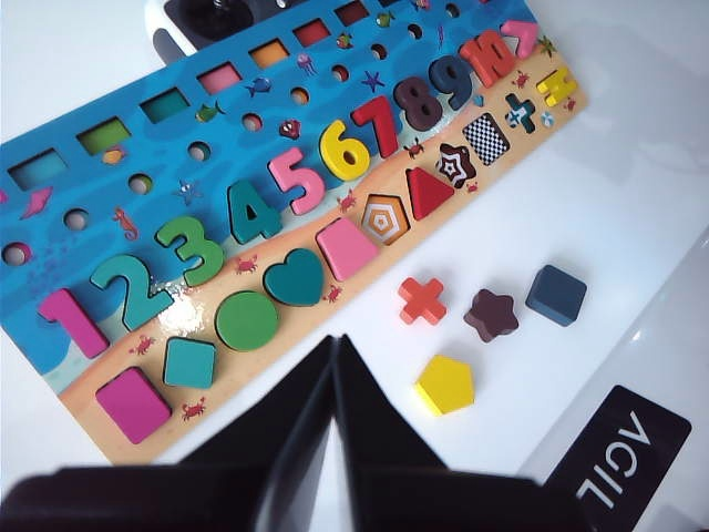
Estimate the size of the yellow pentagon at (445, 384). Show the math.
Physical size ~ 3.3 cm
Edges: (435, 355), (455, 409)
Size in pixels = sqrt((455 - 435)**2 + (409 - 355)**2) = 58 px
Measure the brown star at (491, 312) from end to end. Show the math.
Physical size ~ 3.1 cm
Edges: (475, 295), (509, 332)
Size in pixels = sqrt((509 - 475)**2 + (332 - 295)**2) = 50 px
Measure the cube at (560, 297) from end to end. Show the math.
Physical size ~ 3.4 cm
Edges: (533, 284), (580, 307)
Size in pixels = sqrt((580 - 533)**2 + (307 - 284)**2) = 52 px
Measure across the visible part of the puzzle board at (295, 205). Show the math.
Physical size ~ 17.8 cm
Edges: (180, 61), (362, 289)
Size in pixels = sqrt((362 - 180)**2 + (289 - 61)**2) = 292 px
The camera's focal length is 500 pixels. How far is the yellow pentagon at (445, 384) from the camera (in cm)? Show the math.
Distance from the camera = focal length * physical size / size in pixels = 500 * 3.3 / 58 = 28.4 cm
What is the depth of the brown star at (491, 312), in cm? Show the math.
Distance from the camera = focal length * physical size / size in pixels = 500 * 3.1 / 50 = 31.0 cm
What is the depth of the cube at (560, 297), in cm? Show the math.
Distance from the camera = focal length * physical size / size in pixels = 500 * 3.4 / 52 = 32.7 cm
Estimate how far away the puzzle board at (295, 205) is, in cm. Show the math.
Distance from the camera = focal length * physical size / size in pixels = 500 * 17.8 / 292 = 30.5 cm
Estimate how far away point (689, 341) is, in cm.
40.0
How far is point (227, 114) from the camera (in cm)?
30.9
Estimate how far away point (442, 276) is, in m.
0.342
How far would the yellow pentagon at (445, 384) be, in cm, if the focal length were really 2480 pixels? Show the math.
Distance from the camera = focal length * physical size / size in pixels = 2480 * 3.3 / 58 = 141.1 cm
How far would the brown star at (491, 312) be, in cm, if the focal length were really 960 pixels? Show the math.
Distance from the camera = focal length * physical size / size in pixels = 960 * 3.1 / 50 = 59.5 cm
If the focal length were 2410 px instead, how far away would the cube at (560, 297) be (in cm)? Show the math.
Distance from the camera = focal length * physical size / size in pixels = 2410 * 3.4 / 52 = 157.6 cm
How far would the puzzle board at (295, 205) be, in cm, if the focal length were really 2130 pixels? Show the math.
Distance from the camera = focal length * physical size / size in pixels = 2130 * 17.8 / 292 = 129.8 cm
